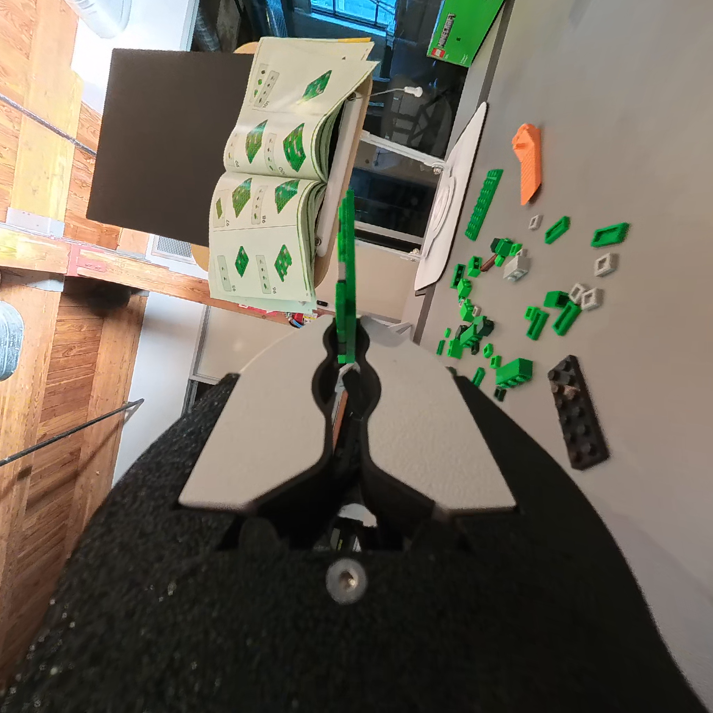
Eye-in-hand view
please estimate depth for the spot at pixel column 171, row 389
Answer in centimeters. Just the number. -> 393.6
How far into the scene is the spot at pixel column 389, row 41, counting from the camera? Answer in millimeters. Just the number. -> 4276
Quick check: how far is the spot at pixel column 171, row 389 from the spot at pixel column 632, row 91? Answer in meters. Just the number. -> 4.447
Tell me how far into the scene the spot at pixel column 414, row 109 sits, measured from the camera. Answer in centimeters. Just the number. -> 376.9
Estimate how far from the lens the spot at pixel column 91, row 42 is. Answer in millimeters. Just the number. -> 2276
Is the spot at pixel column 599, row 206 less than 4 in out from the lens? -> nope
